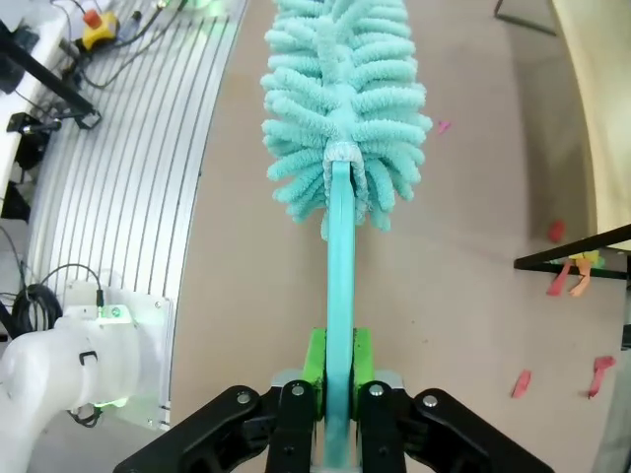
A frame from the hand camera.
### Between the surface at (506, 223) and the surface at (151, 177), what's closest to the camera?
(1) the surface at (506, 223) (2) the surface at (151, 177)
1

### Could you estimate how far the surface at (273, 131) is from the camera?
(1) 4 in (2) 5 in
2

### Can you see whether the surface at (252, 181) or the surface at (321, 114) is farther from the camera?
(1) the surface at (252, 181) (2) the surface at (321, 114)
1

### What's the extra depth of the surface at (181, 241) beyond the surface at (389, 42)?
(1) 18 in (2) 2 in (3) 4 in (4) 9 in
1

